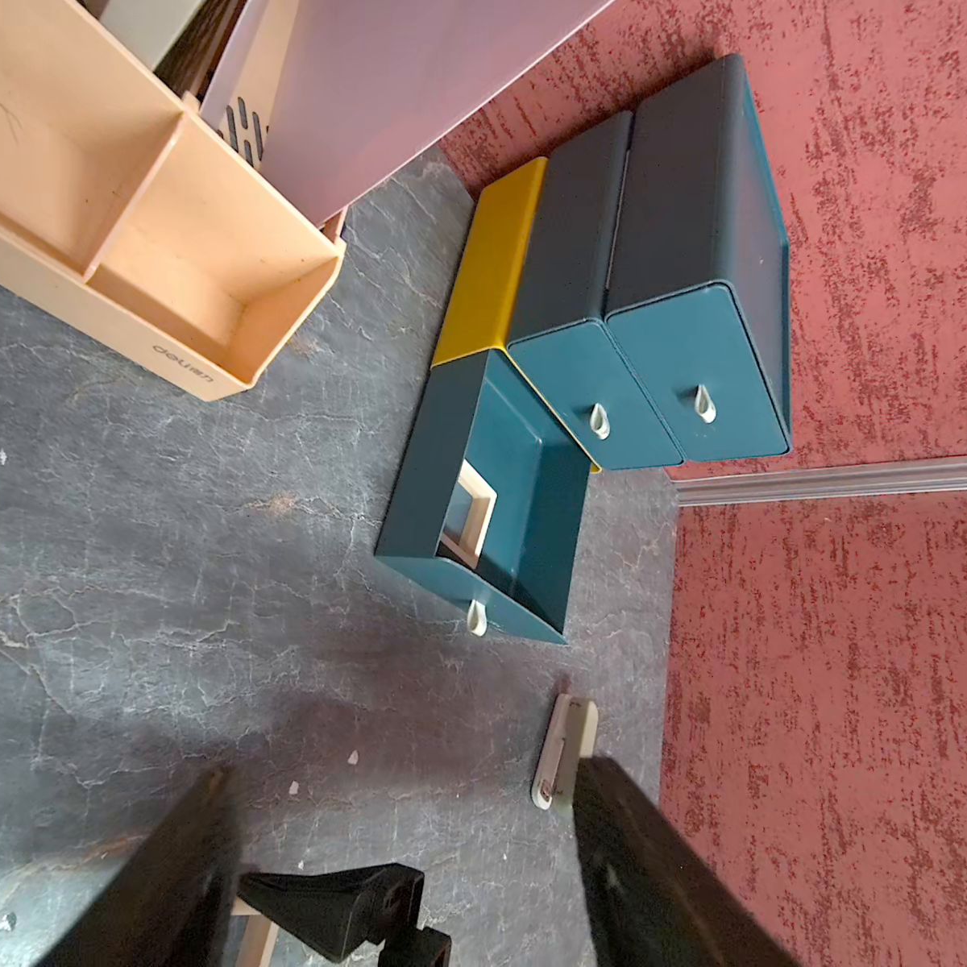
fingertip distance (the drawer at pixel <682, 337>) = 0.328 metres
